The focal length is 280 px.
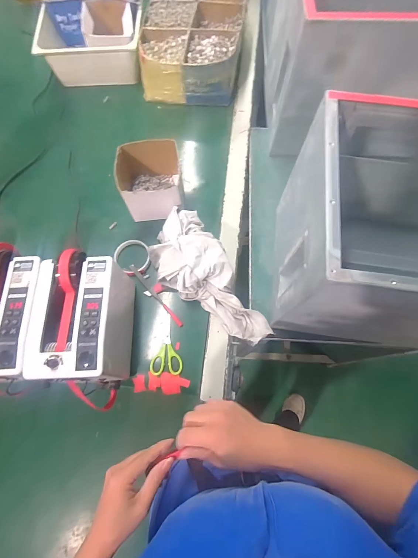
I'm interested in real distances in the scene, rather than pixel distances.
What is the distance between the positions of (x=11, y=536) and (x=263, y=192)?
172.6 cm

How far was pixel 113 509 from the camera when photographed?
310 mm

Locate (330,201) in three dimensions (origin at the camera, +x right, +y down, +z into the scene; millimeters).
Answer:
(154, -98, 357)

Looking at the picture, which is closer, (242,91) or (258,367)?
(242,91)

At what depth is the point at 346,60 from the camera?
527 millimetres

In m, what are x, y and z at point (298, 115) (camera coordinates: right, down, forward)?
(0.193, -0.353, 0.608)

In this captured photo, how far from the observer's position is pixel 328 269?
325mm

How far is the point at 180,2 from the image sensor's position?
80.1cm

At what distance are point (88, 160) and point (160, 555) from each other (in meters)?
0.813

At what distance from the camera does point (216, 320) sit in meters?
0.605

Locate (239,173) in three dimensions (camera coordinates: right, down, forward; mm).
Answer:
(80, -274, 734)

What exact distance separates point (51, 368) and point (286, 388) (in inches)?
41.19

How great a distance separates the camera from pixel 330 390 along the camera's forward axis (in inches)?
51.28

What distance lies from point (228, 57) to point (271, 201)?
1.324ft

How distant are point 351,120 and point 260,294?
0.362m

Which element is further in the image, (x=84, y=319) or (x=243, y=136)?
(x=243, y=136)

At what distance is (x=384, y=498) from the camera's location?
30.1 centimetres

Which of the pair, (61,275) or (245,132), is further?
(245,132)

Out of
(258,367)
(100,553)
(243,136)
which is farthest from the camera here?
(258,367)

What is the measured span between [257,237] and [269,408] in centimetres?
85.6

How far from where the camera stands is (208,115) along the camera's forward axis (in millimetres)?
847

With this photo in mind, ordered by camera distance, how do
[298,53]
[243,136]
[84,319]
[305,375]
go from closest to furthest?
[84,319]
[298,53]
[243,136]
[305,375]

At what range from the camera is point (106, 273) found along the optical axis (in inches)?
19.83
